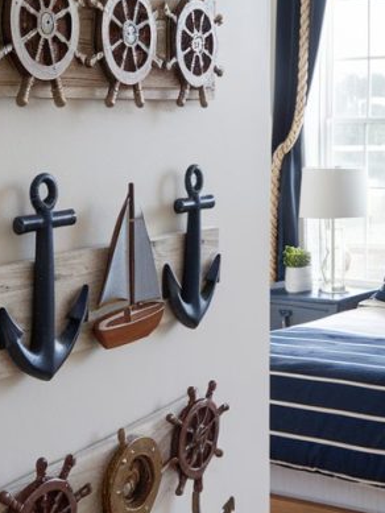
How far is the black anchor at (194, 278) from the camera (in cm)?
140.9
